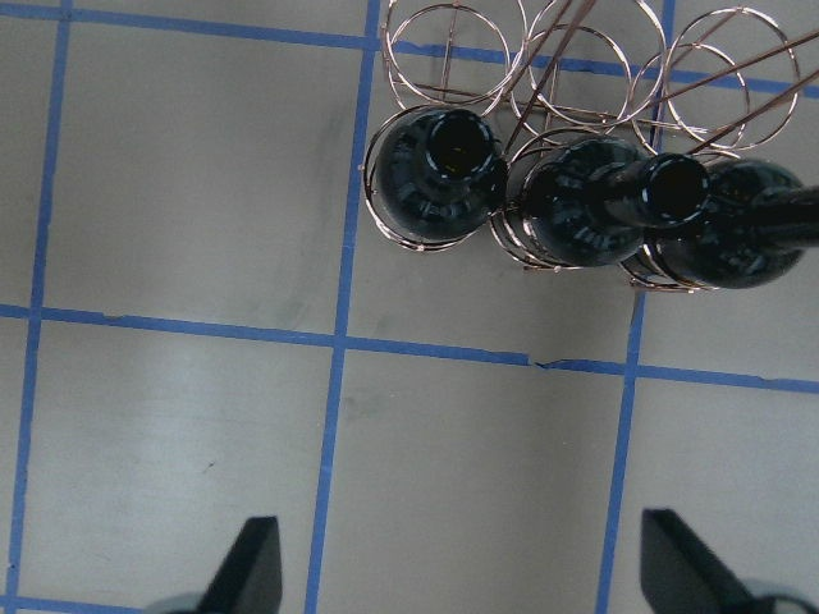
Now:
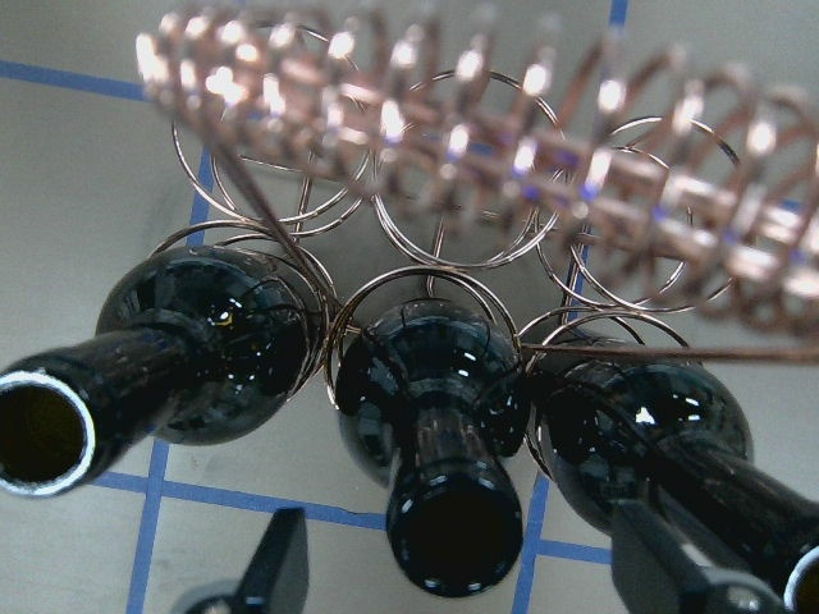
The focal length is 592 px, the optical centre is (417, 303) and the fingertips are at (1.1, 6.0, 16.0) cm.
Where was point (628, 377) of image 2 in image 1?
[723, 174]
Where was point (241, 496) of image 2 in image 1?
[406, 345]
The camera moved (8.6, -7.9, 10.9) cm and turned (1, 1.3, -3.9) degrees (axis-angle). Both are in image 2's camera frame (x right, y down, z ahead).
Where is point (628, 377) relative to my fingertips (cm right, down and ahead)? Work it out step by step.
Same point in image 1: (723, 174)
Lens distortion: small
Corrected for the turn = (723, 174) rotated by (-1, -1.3, 3.9) degrees = (713, 206)
Shift in y = 206 - 377 = -171 px
Pixels from centre = 206 - 303 = -97 px
Depth = (focal length * move down - pixels from centre * move ahead) / shift = (592 * (-7.9) - (-97) * 10.9) / (-171) = (-4676.8 - (-1057.3)) / (-171) = -3619.5 / (-171) = 21.2 cm
Right of the camera = (x - centre x) * depth / focal length = (628 - 417) * 21.2 / 592 = 7.6 cm
Down from the camera = (y - centre y) * depth / focal length = (377 - 303) * 21.2 / 592 = 2.6 cm
From the fingertips = (right, down, depth) - fingertips = (7.6, 2.6, 21.2) - (1.1, 6.0, 16.0) = (6.5, -3.4, 5.2) cm
Between the fingers? no
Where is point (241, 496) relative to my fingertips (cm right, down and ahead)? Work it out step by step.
Same point in image 1: (406, 345)
Lens distortion: small
Corrected for the turn = (406, 345) rotated by (-1, -1.3, 3.9) degrees = (389, 354)
Shift in x = 389 - 241 = 148 px
Pixels from centre = 389 - 417 = -28 px
Depth = (focal length * move right - pixels from centre * move ahead) / shift = (592 * 8.6 - (-28) * 10.9) / 148 = (5091.2 - (-305.2)) / 148 = 5396.4 / 148 = 36.5 cm
Right of the camera = (x - centre x) * depth / focal length = (241 - 417) * 36.5 / 592 = -10.9 cm
Down from the camera = (y - centre y) * depth / focal length = (496 - 303) * 36.5 / 592 = 11.9 cm
From the fingertips = (right, down, depth) - fingertips = (-10.9, 11.9, 36.5) - (1.1, 6.0, 16.0) = (-12.0, 5.9, 20.5) cm
Between the fingers? no
